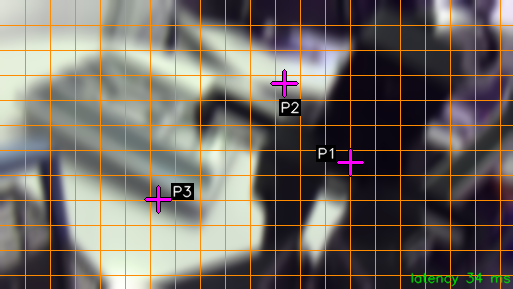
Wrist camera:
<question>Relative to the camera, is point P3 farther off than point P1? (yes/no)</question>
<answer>Yes.</answer>
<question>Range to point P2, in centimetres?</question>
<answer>It's roughly 111.6 centimetres from the lens.</answer>
